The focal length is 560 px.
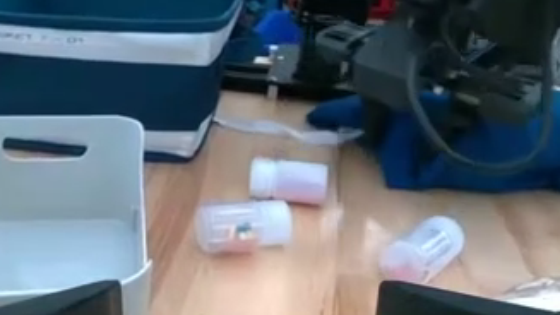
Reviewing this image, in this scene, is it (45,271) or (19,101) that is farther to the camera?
(19,101)

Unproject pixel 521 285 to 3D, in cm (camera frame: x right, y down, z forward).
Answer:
(15.4, 8.3, 37.5)

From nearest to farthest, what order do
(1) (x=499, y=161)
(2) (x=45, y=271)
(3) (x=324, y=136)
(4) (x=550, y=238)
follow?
(2) (x=45, y=271) → (4) (x=550, y=238) → (1) (x=499, y=161) → (3) (x=324, y=136)

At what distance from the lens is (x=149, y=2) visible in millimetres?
677

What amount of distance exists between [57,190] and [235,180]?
0.161 meters

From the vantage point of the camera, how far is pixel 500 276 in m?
0.396

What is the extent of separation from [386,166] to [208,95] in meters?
0.169

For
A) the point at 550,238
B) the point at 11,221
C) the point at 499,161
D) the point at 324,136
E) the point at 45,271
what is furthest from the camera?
the point at 324,136

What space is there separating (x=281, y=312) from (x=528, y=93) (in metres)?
0.240

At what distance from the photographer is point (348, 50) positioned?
0.486 metres

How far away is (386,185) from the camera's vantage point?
509mm

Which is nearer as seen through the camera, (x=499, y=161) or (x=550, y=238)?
(x=550, y=238)

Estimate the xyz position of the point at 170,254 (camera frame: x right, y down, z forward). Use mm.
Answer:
(-77, 67, 374)

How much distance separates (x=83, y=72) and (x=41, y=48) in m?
0.037

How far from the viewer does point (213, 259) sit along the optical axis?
1.234ft

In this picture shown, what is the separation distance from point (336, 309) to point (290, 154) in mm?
232

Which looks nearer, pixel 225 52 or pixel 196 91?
pixel 196 91

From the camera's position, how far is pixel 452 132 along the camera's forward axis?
19.12 inches

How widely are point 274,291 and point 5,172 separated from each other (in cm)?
20.5

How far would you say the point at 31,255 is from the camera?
0.349 m

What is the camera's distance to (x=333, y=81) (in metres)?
0.704

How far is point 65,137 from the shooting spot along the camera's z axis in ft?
1.222

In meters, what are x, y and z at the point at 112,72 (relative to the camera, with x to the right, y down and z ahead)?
(-0.140, -0.070, 0.452)
